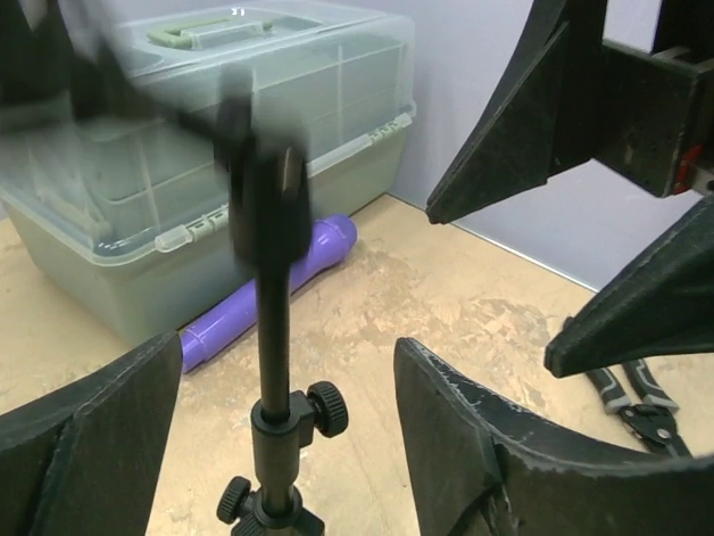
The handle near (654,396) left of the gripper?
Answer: no
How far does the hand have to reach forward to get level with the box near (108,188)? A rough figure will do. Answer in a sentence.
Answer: The remaining forward travel before the fingers are even with the box is 17 centimetres.
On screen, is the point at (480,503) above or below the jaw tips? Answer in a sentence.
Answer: In the image, the point at (480,503) is below the jaw tips.
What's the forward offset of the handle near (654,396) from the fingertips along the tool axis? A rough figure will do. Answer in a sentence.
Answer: The approach depth from the fingertips to the handle near (654,396) is about 10 centimetres.
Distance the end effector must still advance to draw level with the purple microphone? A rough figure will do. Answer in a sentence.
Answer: Measured along the approach axis, the fingertips are short of the purple microphone by 16 centimetres.
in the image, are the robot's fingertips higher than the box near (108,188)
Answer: No.
